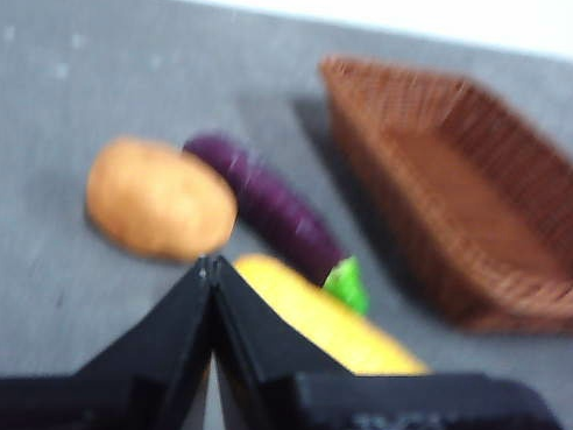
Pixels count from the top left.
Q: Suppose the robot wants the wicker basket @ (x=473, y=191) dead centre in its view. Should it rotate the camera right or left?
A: right
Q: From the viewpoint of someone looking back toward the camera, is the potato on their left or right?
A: right
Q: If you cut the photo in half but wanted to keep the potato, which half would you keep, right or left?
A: left
